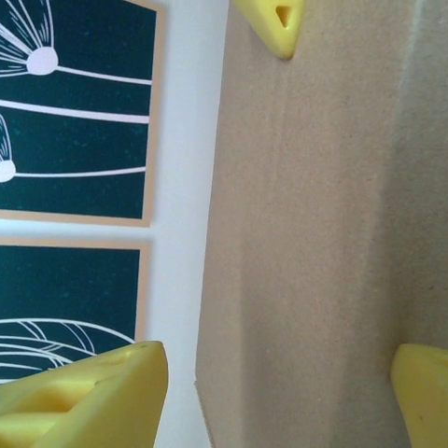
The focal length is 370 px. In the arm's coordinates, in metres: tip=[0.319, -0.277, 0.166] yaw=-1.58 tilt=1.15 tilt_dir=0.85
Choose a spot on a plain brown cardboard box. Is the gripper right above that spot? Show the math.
Plain brown cardboard box: at (395, 204)
Going straight down, the gripper lands at: (330, 355)
Offset right in the picture ≈ 0.027 m
Offset up in the picture ≈ 0.037 m
Picture right, in the arm's axes = (cos(yaw), sin(yaw)) = (cos(-1.58), sin(-1.58)) = (-0.009, -1.000)
Picture up, in the arm's axes = (-sin(yaw), cos(yaw)) = (1.000, -0.009)
Move = offset right × picture right + offset up × picture up = 0.027 × (-0.009, -1.000) + 0.037 × (1.000, -0.009) = (0.037, -0.027) m
New position = tip + move = (0.319, -0.277) + (0.037, -0.027) = (0.356, -0.304) m
Distance to move = √(0.037² + (-0.027)²) = 0.046 m
Lined up (within 0.02 m)? 0.046 ≥ 0.02, so no
